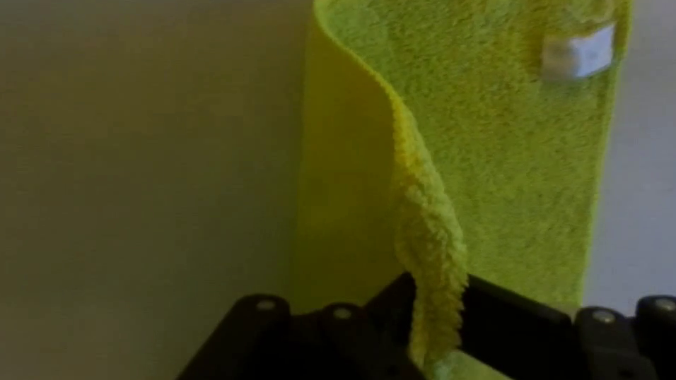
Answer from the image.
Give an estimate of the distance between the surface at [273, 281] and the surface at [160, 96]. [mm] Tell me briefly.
Taking depth into account, the surface at [273, 281] and the surface at [160, 96] are 95 millimetres apart.
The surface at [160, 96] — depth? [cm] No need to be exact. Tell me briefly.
The depth of the surface at [160, 96] is 20 centimetres.
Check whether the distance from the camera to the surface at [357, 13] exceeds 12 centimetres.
yes
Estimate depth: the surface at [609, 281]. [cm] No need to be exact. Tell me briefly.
The camera sees the surface at [609, 281] at a depth of 29 centimetres.
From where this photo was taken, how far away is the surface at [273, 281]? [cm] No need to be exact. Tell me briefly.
The surface at [273, 281] has a depth from the camera of 24 centimetres.
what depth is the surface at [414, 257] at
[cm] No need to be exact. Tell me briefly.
The camera is separated from the surface at [414, 257] by 15 centimetres.
